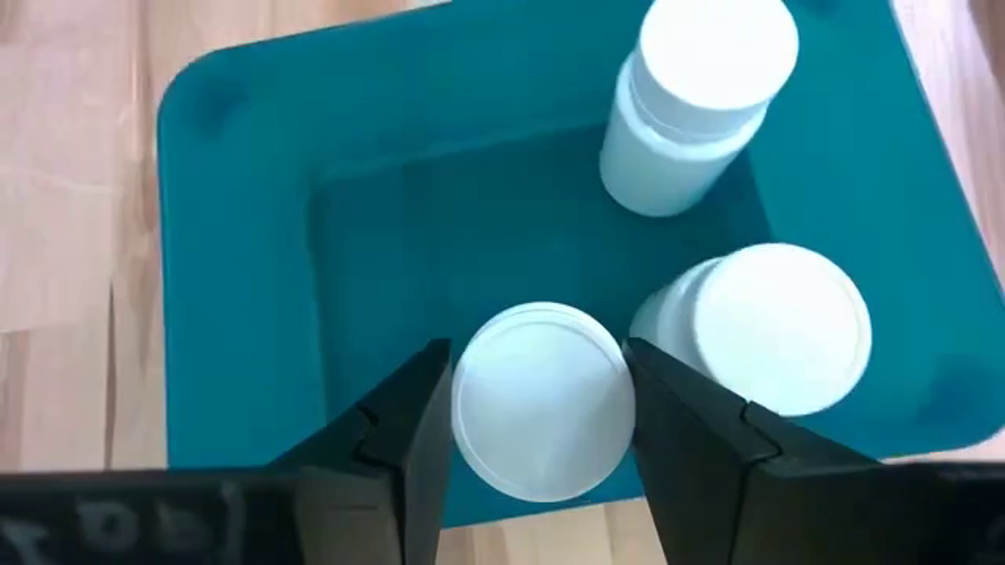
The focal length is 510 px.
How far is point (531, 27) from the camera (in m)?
0.15
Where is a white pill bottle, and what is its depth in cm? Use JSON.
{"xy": [710, 63], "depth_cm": 12.3}
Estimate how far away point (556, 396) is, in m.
0.10
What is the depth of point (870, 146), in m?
0.13
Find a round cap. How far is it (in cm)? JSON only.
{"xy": [542, 422], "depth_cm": 10.0}
